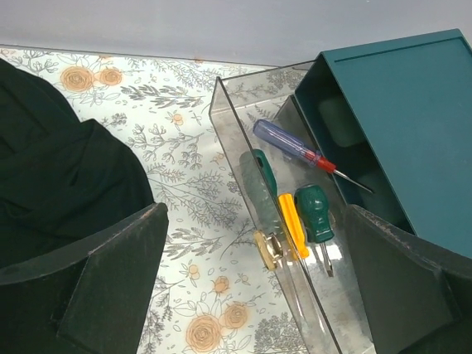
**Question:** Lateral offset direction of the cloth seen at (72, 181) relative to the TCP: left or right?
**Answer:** left

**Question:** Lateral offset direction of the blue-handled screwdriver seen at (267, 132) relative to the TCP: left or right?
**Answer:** right

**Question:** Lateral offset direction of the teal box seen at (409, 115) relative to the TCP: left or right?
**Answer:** right

